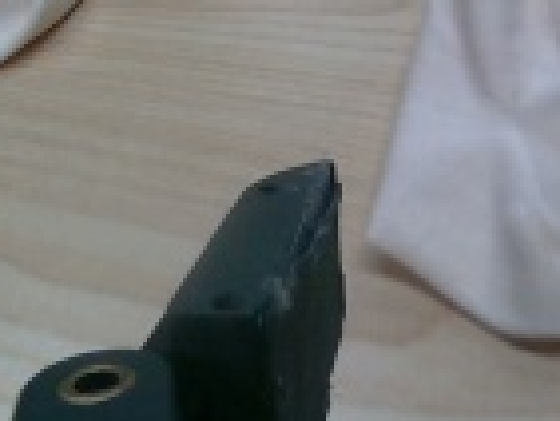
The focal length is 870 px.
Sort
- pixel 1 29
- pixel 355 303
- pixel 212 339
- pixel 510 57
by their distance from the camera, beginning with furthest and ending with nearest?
pixel 1 29, pixel 510 57, pixel 355 303, pixel 212 339

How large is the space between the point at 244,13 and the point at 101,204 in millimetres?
77

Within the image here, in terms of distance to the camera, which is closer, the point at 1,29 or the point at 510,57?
the point at 510,57

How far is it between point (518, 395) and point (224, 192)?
0.090 m

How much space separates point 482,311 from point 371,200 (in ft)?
0.136

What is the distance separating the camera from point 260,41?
10.05 inches

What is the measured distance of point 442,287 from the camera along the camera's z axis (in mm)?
184

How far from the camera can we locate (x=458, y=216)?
195 millimetres

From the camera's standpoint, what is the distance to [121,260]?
21.3cm

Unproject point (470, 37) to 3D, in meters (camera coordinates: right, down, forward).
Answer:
(0.053, -0.048, 0.233)

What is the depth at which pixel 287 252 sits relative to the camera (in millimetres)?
83

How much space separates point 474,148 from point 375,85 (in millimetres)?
37

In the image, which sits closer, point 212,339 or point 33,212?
point 212,339

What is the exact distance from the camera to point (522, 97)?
0.214 m

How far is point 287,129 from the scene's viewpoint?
0.750ft

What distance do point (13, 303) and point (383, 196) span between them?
0.285 ft

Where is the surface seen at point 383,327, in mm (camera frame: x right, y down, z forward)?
(22, 25, 182)

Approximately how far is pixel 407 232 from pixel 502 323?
3.3 cm

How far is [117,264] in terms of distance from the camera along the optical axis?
0.697 ft

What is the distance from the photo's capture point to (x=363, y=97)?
229 mm

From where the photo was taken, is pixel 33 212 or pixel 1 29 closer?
pixel 33 212

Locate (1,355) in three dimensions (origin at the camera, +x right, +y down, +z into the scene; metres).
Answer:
(-0.058, 0.031, 0.204)

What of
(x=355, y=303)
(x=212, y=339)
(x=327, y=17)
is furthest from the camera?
(x=327, y=17)
